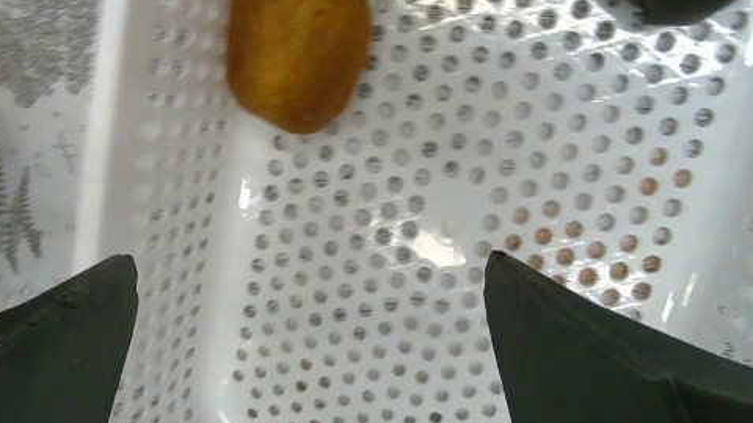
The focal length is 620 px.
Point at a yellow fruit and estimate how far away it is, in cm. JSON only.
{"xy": [300, 25], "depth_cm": 21.7}
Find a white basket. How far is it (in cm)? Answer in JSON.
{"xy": [309, 411], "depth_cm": 29.7}
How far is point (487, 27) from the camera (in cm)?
24.5
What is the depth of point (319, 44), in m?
0.22
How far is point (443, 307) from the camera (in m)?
0.27
